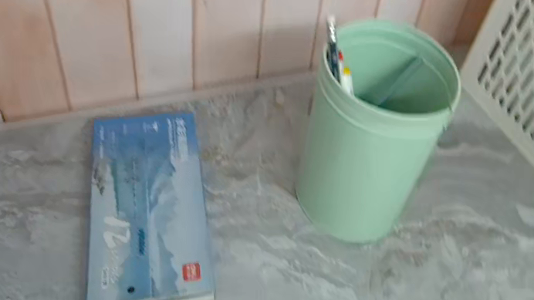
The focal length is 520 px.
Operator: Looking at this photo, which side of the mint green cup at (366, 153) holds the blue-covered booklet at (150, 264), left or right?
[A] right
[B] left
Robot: B
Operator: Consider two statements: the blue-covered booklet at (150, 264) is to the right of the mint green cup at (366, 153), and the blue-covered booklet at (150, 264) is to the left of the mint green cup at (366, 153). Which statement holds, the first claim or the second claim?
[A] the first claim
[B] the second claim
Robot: B
